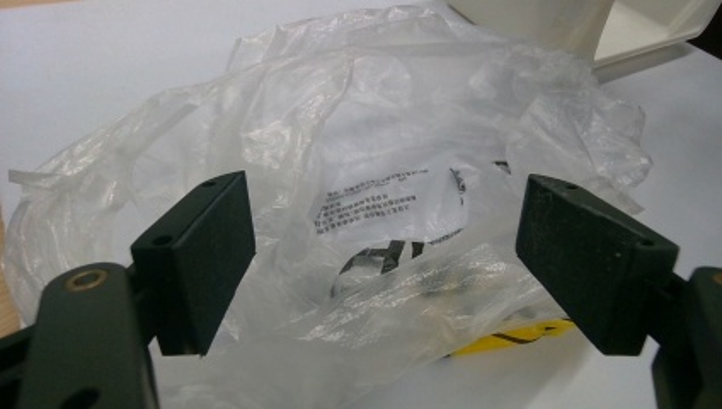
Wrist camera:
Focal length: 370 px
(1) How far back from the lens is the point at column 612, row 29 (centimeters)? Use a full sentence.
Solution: The range from the camera to the point at column 612, row 29 is 46.0 centimeters.
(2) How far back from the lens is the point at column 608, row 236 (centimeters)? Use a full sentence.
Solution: The range from the camera to the point at column 608, row 236 is 7.8 centimeters.
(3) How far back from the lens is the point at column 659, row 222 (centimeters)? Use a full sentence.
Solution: The range from the camera to the point at column 659, row 222 is 27.2 centimeters.
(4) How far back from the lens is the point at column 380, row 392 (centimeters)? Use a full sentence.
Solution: The range from the camera to the point at column 380, row 392 is 17.4 centimeters.
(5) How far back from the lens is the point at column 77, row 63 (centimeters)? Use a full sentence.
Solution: The range from the camera to the point at column 77, row 63 is 28.5 centimeters.
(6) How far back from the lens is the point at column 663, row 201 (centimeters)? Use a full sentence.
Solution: The range from the camera to the point at column 663, row 201 is 28.8 centimeters.
